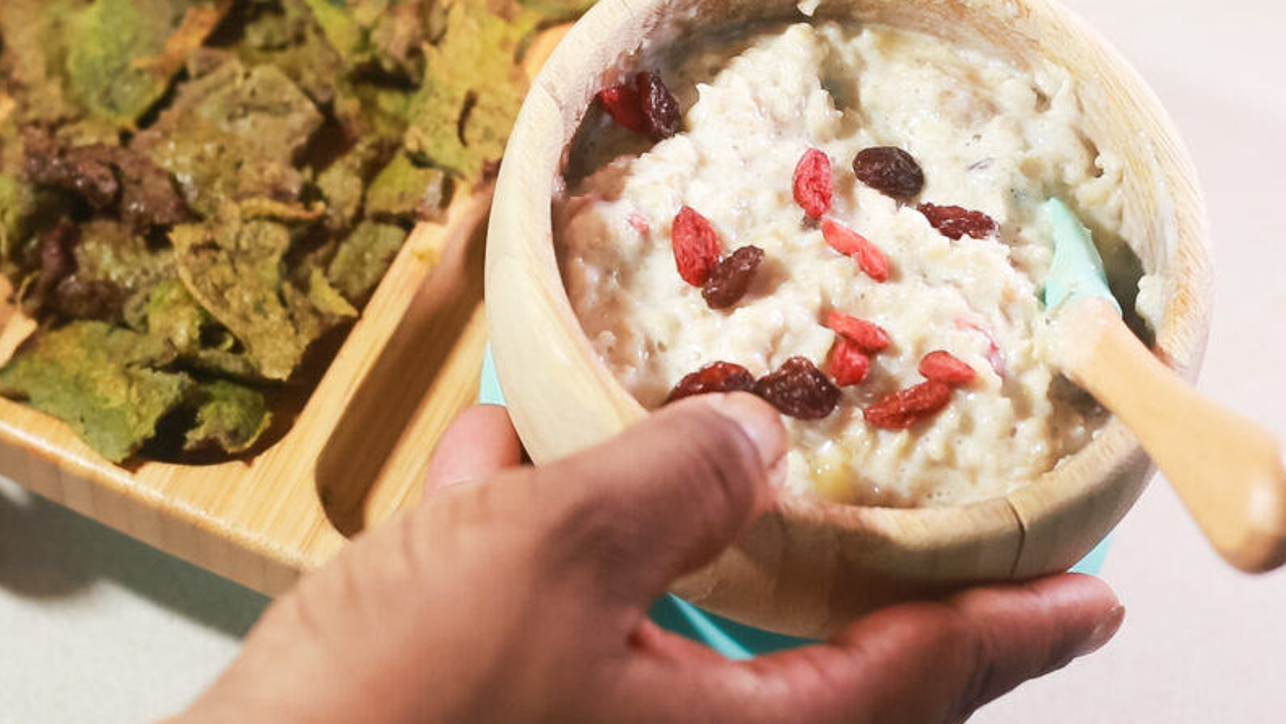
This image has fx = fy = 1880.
From the image, the width of the porridge at [846, 254] is estimated at 10.0 cm.
Taking depth into account, the porridge at [846, 254] and the bamboo bowl at [810, 532] are 5.7 cm apart.
